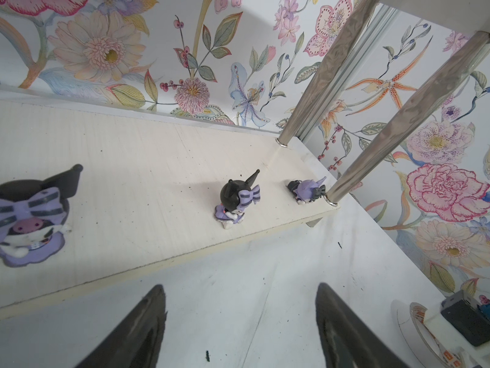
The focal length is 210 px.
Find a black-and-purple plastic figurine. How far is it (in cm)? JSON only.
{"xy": [237, 194], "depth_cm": 20.0}
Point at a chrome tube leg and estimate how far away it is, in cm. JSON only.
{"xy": [443, 82], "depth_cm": 25.8}
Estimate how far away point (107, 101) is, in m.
0.419
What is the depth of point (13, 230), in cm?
10.5
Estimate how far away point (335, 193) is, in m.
0.372
